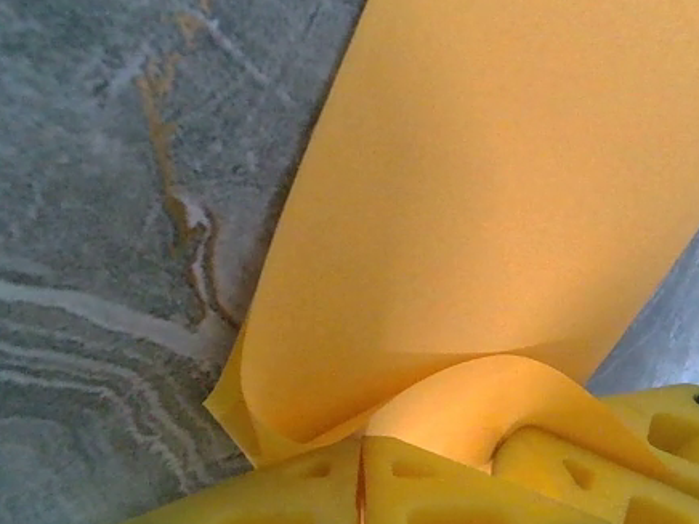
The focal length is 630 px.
Depth of pixel (x=266, y=401) minus depth of pixel (x=48, y=127)? In millimeters, please. Answer: Just about 31 mm.
depth of pixel (x=585, y=268)
In millimeters, please. Answer: Pixel (x=585, y=268) sits about 107 mm away.
From the camera, how far is pixel (x=634, y=417)? In millimeters, please. Answer: Approximately 122 mm.
How far off is pixel (x=48, y=127) from pixel (x=585, y=268)? In millimeters, please. Answer: Straight line: 89 mm.
Could you check if pixel (x=441, y=465) is closer to the camera than 200 mm? Reply YES or NO. Answer: YES
Taking depth into account, what's the distance between pixel (x=266, y=401) and pixel (x=545, y=318)? In millimeters, please. Answer: 55 mm
